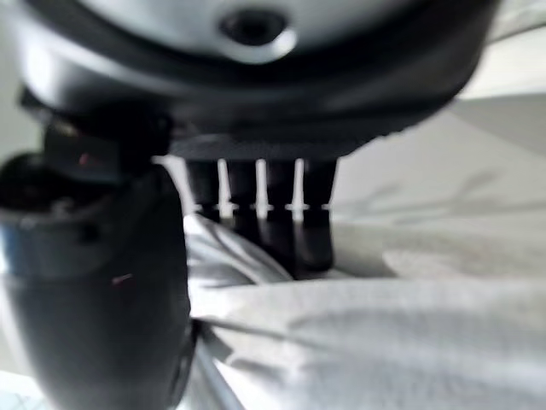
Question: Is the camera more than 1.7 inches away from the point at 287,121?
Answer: yes

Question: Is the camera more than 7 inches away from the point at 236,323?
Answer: no

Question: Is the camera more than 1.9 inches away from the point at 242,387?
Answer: yes

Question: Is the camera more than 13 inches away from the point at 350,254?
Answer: no

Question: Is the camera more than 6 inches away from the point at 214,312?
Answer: no

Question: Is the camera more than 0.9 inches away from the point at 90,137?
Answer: yes

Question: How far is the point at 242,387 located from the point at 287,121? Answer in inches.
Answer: 3.3 inches

